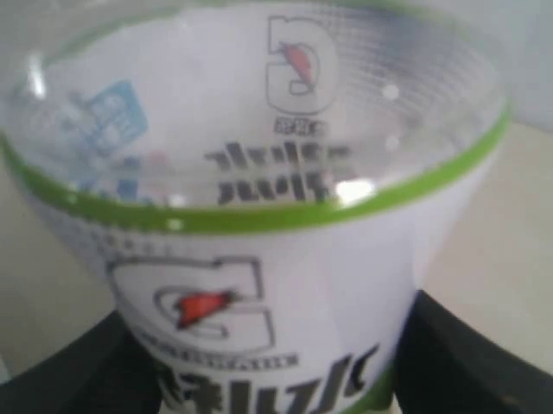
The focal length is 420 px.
Query: What's the camera depth reading for the spot at (486,17)?
Result: 29.6 centimeters.
Query: What's the camera depth reading for the spot at (476,228)?
Result: 23.7 centimeters.
Query: What's the camera depth reading for the spot at (74,305)?
Result: 20.4 centimeters.
Query: What's the camera depth reading for the spot at (539,233)?
Result: 23.4 centimeters.
Query: What's the camera depth reading for the spot at (26,257)?
Result: 22.7 centimeters.
Query: What's the camera depth reading for the spot at (30,279)?
Result: 21.6 centimeters.
Query: Estimate how far from the lens the spot at (29,258) is.
Result: 22.6 centimeters.
Query: what's the real distance the spot at (29,258) to the spot at (476,228)
Result: 24.1 centimeters.
